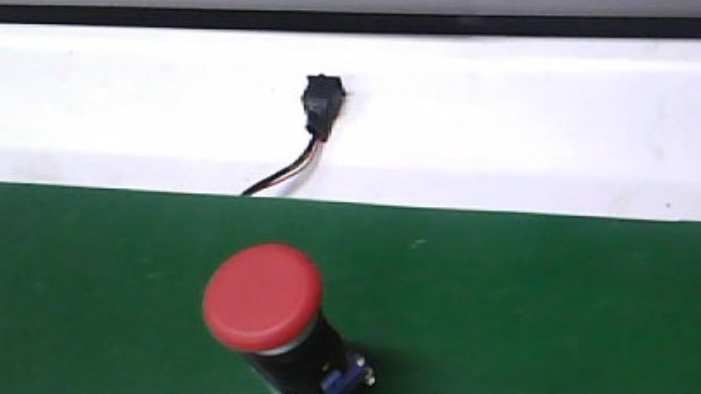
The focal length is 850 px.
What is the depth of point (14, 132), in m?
0.53
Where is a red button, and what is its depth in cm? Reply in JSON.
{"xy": [261, 301], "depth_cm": 25.0}
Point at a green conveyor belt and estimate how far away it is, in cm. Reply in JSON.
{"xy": [565, 358], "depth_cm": 31.9}
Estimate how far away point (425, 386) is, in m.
0.32
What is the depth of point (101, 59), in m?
0.55
